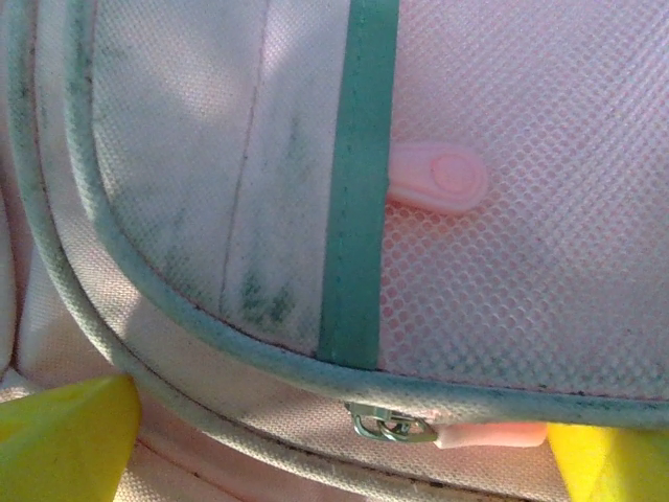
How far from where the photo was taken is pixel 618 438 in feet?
0.229

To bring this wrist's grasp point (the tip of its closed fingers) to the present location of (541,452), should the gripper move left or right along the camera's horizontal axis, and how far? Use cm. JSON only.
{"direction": "right", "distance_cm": 4.8}

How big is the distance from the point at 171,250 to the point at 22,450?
4.2 cm

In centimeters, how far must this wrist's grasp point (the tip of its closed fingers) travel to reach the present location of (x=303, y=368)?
2.2

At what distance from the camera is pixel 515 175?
8.9cm

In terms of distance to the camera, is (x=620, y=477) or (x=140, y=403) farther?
(x=140, y=403)

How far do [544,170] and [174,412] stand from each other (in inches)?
3.91

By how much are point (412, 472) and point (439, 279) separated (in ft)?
0.150

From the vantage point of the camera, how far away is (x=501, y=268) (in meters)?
0.083

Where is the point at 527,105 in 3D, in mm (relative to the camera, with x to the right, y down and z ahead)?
(45, -34, 95)

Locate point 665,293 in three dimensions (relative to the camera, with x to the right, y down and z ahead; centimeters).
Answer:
(6.5, 0.8, 7.9)

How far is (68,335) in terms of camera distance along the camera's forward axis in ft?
0.350

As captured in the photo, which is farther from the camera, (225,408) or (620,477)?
(225,408)

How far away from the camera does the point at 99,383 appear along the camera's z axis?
8.3cm

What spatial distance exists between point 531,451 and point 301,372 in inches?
2.42

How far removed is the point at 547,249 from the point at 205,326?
7.1cm

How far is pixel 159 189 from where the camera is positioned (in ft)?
0.300

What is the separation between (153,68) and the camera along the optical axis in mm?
95

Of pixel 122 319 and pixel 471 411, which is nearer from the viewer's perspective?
pixel 471 411

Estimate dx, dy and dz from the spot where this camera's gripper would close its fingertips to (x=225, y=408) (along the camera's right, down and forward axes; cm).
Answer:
(-2.6, 0.2, 0.0)

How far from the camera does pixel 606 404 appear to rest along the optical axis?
0.220 feet

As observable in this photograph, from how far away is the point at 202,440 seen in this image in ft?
0.336

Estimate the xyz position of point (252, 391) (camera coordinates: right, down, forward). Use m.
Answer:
(-0.018, 0.032, 0.091)
